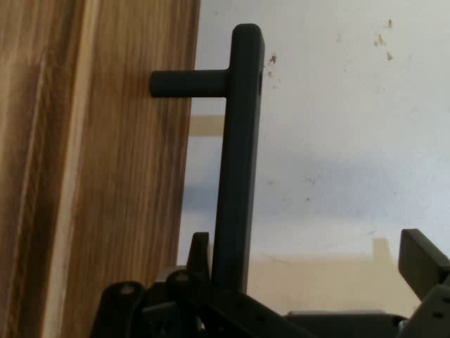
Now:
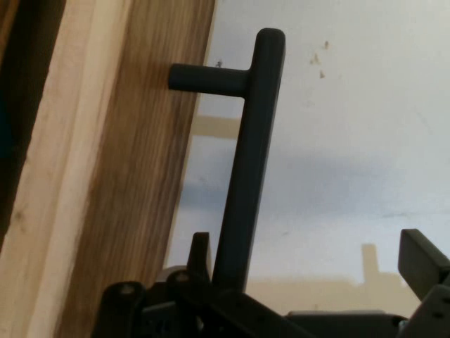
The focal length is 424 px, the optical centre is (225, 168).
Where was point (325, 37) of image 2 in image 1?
[387, 15]
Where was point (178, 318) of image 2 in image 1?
moved
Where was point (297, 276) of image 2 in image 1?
[388, 276]
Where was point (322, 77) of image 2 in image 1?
[390, 58]
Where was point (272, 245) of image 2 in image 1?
[356, 245]
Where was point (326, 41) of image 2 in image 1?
[390, 20]
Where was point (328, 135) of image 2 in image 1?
[404, 121]
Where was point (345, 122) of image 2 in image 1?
[422, 105]
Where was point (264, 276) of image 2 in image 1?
[351, 279]
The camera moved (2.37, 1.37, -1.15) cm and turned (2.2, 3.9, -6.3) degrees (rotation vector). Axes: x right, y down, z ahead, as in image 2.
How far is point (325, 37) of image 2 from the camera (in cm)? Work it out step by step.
In image 1: (387, 15)
Lens distortion: small
With the camera's turn undone = (387, 15) rotated by (-2.2, -3.9, 6.3) degrees = (367, 53)
Parallax in x = 367 − 325 = 42 px
Pixels from centre = 367 − 225 = 142 px
Depth = (focal length × move right − pixels from centre × move ahead) / parallax = (424 × 2.37 − 142 × (-1.15)) / 42 = (1004.88 − (-163.3)) / 42 = 1168.18 / 42 = 27.8 cm
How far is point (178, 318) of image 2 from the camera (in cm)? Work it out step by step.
In image 1: it moved, so can't triangulate
Estimated depth ≈ 12.0 cm
